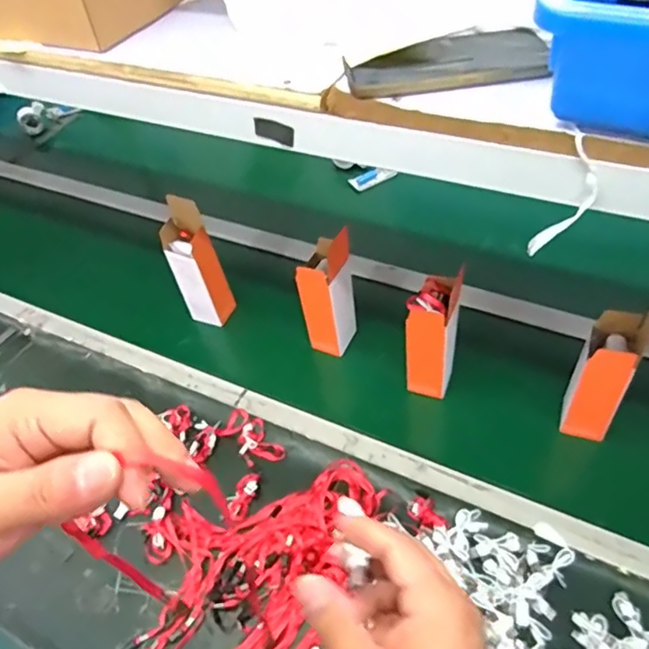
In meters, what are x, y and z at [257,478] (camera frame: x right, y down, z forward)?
(-0.098, 0.224, 0.843)

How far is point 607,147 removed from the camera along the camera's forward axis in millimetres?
383

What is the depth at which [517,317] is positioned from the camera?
90.4cm

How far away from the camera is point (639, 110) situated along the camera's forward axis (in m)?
0.345

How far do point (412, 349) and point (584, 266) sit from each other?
47.2 centimetres

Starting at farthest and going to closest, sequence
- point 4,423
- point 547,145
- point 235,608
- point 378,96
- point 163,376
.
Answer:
point 163,376 > point 235,608 > point 378,96 > point 547,145 > point 4,423

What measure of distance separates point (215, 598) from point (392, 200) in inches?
34.44

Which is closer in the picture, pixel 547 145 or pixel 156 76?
pixel 547 145

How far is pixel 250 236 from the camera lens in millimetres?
1193

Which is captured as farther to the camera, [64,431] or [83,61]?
[83,61]

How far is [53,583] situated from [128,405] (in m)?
0.668

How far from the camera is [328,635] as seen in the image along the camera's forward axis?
11.79 inches

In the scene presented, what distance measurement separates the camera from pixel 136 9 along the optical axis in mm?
582

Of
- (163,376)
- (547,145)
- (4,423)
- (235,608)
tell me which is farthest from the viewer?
(163,376)

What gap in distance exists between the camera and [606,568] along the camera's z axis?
0.713m

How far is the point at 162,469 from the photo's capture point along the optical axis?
259 mm

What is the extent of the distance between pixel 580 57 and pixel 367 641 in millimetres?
349

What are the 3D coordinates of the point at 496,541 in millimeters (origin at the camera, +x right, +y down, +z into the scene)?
(219, 277, 739)

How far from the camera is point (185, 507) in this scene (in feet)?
2.692

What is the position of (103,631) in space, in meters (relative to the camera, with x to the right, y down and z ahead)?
(-0.283, 0.393, 0.739)

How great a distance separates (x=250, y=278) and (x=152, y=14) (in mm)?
561

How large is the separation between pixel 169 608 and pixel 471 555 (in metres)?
0.392

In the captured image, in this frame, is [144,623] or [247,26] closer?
[247,26]
